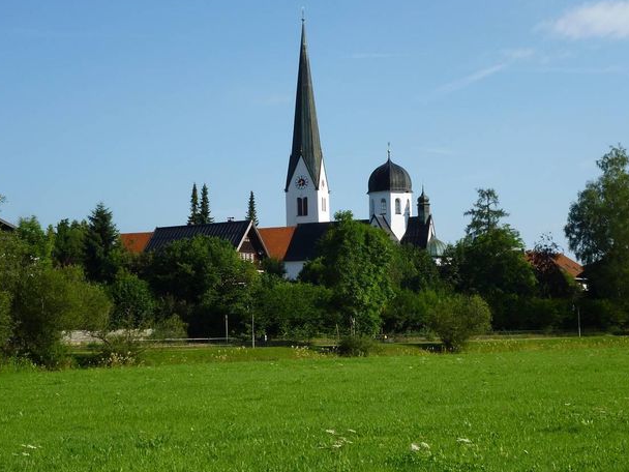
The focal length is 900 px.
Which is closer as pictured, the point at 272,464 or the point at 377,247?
the point at 272,464

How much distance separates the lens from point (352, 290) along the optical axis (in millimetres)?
59810

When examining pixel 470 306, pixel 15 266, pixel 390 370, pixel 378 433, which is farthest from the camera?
pixel 470 306

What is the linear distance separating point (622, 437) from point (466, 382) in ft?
38.4

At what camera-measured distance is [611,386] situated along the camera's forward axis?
2194 cm

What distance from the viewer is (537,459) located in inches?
436

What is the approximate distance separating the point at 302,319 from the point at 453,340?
1334 centimetres

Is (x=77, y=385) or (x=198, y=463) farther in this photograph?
(x=77, y=385)

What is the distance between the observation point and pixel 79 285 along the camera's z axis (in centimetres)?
4146

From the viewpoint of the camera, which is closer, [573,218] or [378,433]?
[378,433]

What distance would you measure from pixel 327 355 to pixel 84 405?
93.5ft

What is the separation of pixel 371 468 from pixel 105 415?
874 centimetres

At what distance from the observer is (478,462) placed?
35.6 feet

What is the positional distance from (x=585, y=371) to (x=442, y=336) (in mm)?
23668

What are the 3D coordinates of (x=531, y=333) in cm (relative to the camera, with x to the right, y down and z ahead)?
(1638, 739, 6788)

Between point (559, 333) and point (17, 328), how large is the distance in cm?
4311

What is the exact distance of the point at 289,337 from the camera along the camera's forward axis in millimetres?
60868

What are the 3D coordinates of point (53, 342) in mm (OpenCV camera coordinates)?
(-11602, 4710, 40002)

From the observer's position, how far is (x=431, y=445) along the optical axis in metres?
12.2

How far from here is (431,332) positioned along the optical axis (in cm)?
5636

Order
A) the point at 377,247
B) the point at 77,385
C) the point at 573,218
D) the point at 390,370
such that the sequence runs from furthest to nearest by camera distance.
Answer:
the point at 573,218, the point at 377,247, the point at 390,370, the point at 77,385

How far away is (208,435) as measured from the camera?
14.2 metres

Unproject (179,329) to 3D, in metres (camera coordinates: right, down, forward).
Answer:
(-7.66, 5.31, 51.05)
